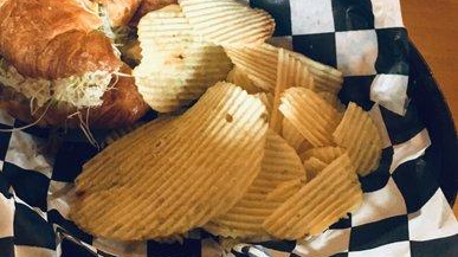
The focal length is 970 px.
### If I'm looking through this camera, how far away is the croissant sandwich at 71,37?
The z-distance from the camera to the croissant sandwich at 71,37 is 52.8 centimetres.

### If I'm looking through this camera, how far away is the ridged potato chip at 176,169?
The z-distance from the camera to the ridged potato chip at 176,169 is 51.4 centimetres.

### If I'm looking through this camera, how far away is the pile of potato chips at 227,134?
The z-distance from the camera to the pile of potato chips at 227,134 is 52.0 centimetres.

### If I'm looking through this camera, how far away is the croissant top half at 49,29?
The z-distance from the camera to the croissant top half at 49,29 is 52.8 centimetres.

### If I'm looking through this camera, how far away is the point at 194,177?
The z-distance from the camera to the point at 194,177 is 50.9 centimetres.

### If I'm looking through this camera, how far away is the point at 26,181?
The z-distance from the camera to the point at 26,181 is 52.9 centimetres.

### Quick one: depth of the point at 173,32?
The distance between the lens and the point at 173,32 is 55.5 centimetres.

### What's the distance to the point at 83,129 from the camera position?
The point at 83,129 lies at roughly 54.6 centimetres from the camera.

